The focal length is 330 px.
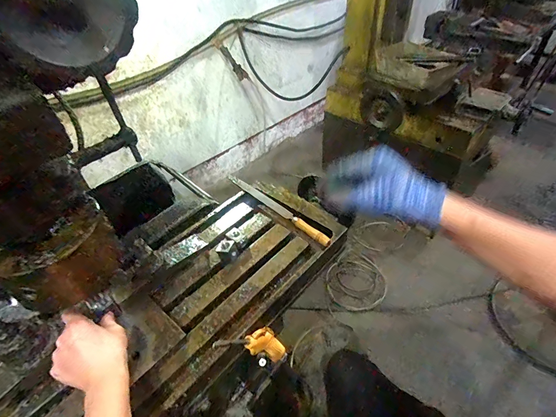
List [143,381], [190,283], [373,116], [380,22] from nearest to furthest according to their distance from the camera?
[143,381], [190,283], [373,116], [380,22]

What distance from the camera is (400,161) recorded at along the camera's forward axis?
0.371 m

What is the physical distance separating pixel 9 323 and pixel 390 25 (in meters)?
1.604

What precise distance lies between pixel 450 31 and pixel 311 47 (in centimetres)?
115.3

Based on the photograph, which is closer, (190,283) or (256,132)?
(190,283)

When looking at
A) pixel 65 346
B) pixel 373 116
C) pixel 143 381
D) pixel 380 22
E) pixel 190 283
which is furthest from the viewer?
pixel 380 22

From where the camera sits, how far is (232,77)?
1.881m

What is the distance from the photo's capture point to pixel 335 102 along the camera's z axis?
5.766ft

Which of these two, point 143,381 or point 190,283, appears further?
point 190,283

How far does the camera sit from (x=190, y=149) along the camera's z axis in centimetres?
191.2

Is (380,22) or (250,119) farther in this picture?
(250,119)

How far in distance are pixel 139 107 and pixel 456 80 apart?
1.351 metres

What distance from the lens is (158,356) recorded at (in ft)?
1.442

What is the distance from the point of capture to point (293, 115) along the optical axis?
2384 millimetres

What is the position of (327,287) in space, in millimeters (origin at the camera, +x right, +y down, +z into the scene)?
(226, 357, 1493)

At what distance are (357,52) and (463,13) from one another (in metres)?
0.471

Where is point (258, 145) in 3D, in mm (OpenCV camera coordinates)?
(-132, -433, 2266)

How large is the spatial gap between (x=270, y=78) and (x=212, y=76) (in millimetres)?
507

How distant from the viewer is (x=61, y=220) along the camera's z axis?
0.367 m

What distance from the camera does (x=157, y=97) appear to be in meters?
1.606

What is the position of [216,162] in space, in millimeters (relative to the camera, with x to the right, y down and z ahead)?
(-392, -288, 2083)

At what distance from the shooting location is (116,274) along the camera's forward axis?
0.496m

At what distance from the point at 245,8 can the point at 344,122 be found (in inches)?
32.03
